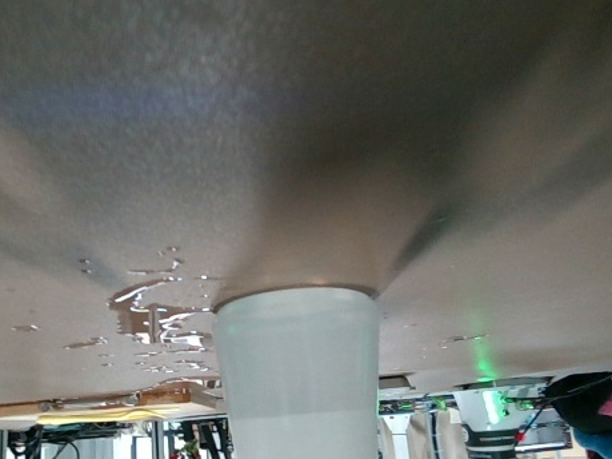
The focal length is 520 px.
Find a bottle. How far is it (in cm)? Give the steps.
Pixel: (299, 432)
Endpoints: (238, 456), (377, 450)
Span in the image = sqrt((377 - 238)^2 + (456 - 450)^2) = 139 px
True span: about 5.3 cm
Distance = focal length * true span / span in the image = 520 * 5.3 / 139 = 19.8 cm
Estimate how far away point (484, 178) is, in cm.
11.2
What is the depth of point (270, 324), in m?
0.192
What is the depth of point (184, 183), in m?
0.103
